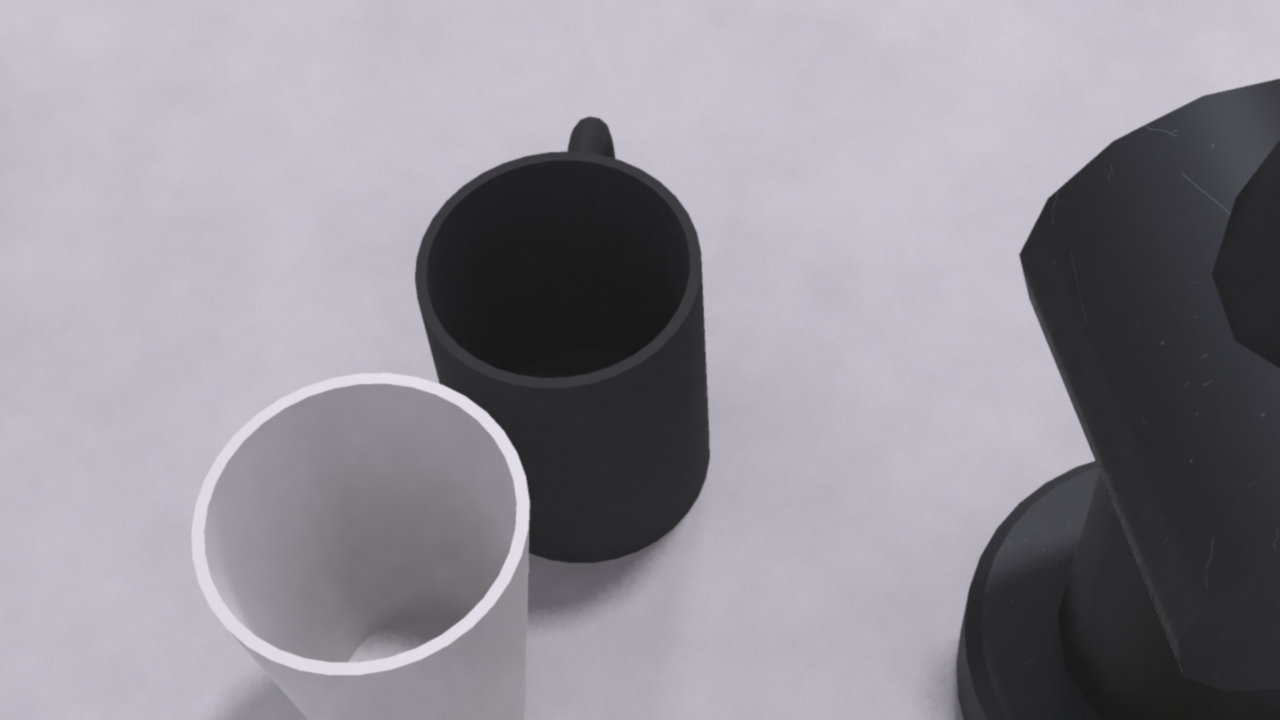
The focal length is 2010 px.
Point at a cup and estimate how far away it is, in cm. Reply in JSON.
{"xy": [373, 551], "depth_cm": 54.6}
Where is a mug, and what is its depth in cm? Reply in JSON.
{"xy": [570, 308], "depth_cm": 60.2}
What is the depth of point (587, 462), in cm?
53.6
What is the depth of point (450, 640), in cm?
45.4
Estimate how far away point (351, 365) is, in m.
0.627
